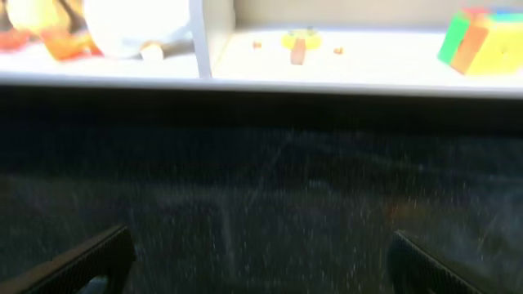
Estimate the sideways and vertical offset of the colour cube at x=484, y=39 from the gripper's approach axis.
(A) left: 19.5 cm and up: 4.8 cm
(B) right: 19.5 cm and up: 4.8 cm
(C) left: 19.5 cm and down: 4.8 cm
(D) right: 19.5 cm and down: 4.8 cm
B
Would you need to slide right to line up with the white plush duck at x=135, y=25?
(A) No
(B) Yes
A
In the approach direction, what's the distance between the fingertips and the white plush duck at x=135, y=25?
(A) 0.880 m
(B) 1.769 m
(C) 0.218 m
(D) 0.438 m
C
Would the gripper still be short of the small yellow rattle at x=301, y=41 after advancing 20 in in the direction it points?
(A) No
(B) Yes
A
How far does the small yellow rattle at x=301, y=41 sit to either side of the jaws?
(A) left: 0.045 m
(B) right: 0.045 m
B
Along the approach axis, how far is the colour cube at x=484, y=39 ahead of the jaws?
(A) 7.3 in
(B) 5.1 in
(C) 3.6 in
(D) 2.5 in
A
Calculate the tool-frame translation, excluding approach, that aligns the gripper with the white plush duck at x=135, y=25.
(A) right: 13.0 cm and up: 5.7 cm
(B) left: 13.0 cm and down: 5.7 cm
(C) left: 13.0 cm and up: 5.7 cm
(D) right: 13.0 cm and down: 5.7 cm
C
